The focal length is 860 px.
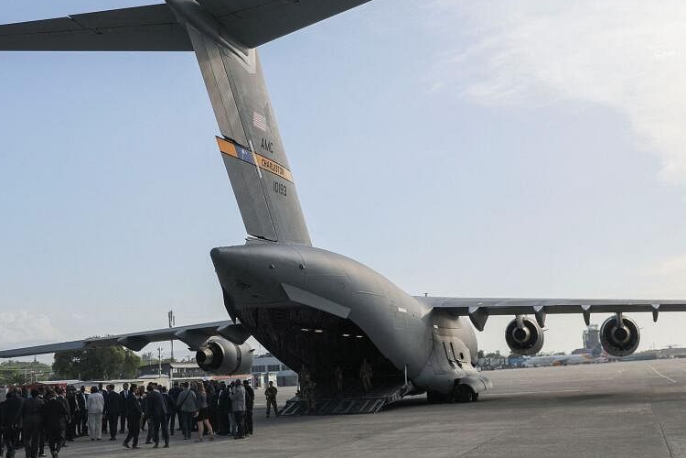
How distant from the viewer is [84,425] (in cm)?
1992

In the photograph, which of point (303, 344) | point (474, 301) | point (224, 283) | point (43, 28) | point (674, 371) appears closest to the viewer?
point (43, 28)

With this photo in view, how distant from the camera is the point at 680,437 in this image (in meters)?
11.8

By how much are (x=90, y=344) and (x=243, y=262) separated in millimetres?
10537

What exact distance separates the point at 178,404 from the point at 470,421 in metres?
5.59

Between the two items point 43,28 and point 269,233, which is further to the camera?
point 269,233

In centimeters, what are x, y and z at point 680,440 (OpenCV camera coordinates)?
(444, 277, 1147)

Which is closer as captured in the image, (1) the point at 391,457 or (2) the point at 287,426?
(1) the point at 391,457

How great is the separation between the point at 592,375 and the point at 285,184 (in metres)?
42.8

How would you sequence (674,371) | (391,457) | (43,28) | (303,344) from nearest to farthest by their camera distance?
1. (391,457)
2. (43,28)
3. (303,344)
4. (674,371)

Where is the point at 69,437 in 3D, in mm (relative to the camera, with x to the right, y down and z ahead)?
(-5649, 4293, 18176)

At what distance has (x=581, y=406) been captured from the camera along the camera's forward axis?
20269 mm

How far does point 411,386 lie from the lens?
22607mm

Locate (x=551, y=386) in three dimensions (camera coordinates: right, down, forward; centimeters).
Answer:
(909, 683, 3798)

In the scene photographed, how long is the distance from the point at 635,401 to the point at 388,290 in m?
6.46

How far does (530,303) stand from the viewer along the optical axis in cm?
2347

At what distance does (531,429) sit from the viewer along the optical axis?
1444cm

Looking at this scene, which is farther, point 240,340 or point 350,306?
point 240,340

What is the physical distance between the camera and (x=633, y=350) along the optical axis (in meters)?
25.0

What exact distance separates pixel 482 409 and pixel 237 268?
7.85 meters

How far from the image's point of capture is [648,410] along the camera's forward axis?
17292mm

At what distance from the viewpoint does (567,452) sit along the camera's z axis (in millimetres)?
10705

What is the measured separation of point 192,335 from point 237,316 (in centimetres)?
643
